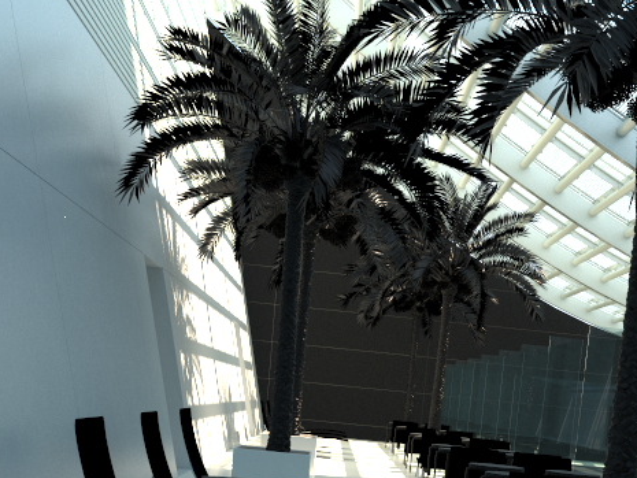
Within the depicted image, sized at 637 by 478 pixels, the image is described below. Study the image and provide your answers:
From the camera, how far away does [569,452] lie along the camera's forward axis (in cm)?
1810

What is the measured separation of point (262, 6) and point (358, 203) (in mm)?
17498

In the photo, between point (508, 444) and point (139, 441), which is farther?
point (508, 444)

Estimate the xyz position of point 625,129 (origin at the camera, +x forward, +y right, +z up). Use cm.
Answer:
(2188, 539, 188)

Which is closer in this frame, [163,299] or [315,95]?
[315,95]

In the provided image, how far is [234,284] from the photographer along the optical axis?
120 ft

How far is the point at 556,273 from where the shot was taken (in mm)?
36697

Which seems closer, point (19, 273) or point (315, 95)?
point (19, 273)

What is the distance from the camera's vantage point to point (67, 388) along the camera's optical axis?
11.4 meters

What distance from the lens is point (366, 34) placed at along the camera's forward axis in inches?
420

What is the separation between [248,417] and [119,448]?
22.1 m

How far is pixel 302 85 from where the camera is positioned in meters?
16.0

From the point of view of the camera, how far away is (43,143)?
12.4m

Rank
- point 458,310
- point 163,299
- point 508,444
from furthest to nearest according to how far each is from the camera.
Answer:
point 458,310
point 508,444
point 163,299

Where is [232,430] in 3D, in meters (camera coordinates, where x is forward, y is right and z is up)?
(28.14, -2.06, -4.41)

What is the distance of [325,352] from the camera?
133 feet

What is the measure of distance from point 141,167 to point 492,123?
7.28 metres

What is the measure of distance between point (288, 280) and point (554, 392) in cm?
479

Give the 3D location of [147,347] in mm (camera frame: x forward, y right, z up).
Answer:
(16942, -2376, -1486)

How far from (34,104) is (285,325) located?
4.95 m

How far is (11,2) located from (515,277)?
62.7 feet

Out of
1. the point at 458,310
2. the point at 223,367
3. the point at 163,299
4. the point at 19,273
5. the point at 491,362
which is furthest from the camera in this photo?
the point at 458,310

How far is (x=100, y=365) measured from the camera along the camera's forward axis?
13292 mm
